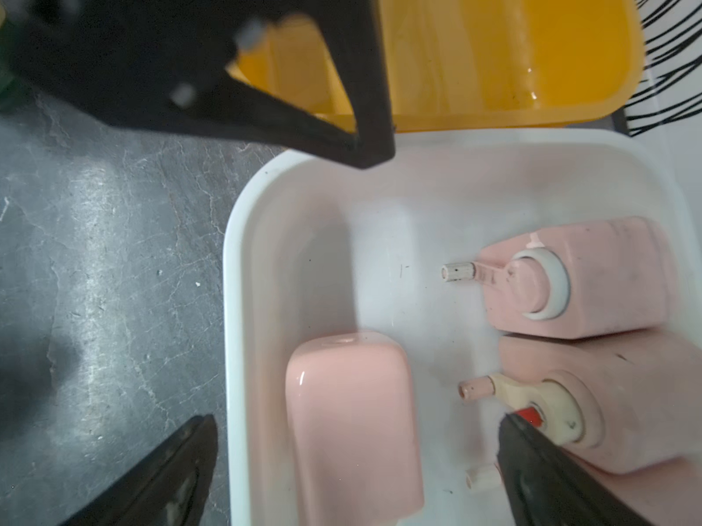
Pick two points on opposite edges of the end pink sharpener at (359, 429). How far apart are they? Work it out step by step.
Real size ≈ 5.0 cm
Edge pixels: (292, 437), (415, 423)
Apparent size = sqrt((415 - 292)^2 + (437 - 423)^2) = 124 px
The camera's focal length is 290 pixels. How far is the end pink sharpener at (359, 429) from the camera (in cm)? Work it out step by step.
Distance = focal length * real size / apparent size = 290 * 5.0 / 124 = 11.7 cm
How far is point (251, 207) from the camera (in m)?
0.131
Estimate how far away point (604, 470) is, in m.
0.138
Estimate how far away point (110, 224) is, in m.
0.190
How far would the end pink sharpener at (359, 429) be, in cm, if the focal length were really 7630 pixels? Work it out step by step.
Distance = focal length * real size / apparent size = 7630 * 5.0 / 124 = 307.7 cm
